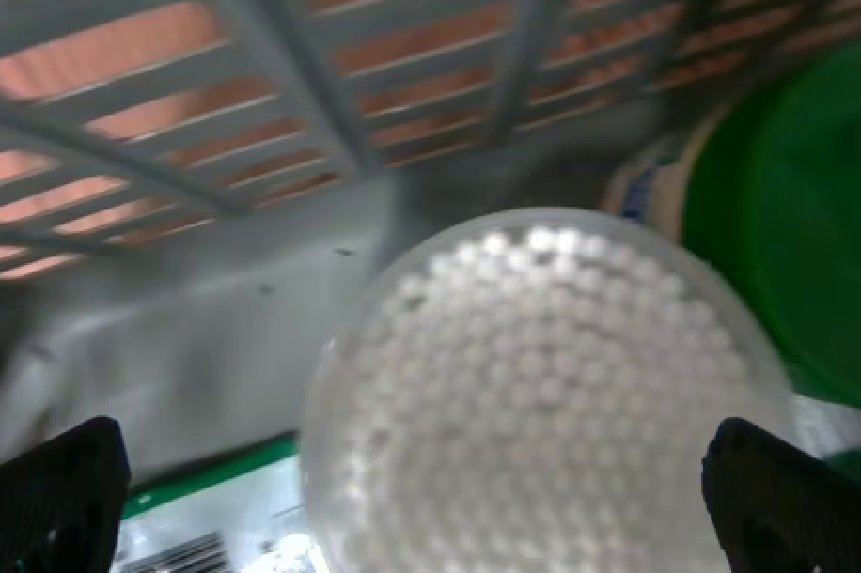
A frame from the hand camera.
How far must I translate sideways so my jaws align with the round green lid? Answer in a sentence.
It's 7.3 centimetres right.
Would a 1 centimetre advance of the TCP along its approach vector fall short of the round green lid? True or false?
True.
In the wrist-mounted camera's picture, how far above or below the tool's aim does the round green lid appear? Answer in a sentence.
It's 3.4 centimetres up.
